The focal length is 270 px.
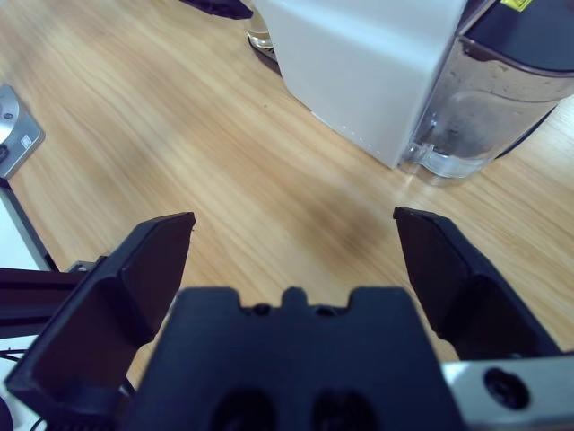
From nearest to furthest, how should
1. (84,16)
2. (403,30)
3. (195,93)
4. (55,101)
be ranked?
1. (403,30)
2. (195,93)
3. (55,101)
4. (84,16)

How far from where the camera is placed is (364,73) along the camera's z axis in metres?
0.204

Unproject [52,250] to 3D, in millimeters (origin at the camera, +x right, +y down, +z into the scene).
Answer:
(-336, 33, 364)

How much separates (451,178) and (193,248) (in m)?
0.296

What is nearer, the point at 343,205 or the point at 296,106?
the point at 343,205

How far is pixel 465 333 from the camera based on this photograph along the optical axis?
79 mm

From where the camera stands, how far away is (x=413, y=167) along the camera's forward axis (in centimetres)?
27.7

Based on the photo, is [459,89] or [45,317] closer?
[459,89]

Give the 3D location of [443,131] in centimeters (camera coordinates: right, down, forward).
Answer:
(11.5, -7.4, 20.5)

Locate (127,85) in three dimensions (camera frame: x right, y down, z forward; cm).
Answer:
(-25.5, -21.7, 40.4)

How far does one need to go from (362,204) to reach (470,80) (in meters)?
0.159

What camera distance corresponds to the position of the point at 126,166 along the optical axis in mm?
371

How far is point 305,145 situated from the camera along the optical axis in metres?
0.327

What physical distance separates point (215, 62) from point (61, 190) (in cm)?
29.3

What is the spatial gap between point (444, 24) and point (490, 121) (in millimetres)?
72

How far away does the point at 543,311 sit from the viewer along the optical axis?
0.243 meters

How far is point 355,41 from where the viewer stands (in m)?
0.187

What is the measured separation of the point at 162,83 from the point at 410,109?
1.189ft

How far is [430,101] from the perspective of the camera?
7.42 inches

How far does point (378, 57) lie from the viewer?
183 millimetres

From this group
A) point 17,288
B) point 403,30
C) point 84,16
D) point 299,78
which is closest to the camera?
point 403,30

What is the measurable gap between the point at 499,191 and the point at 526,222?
0.039 m

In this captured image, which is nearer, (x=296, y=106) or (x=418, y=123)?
(x=418, y=123)
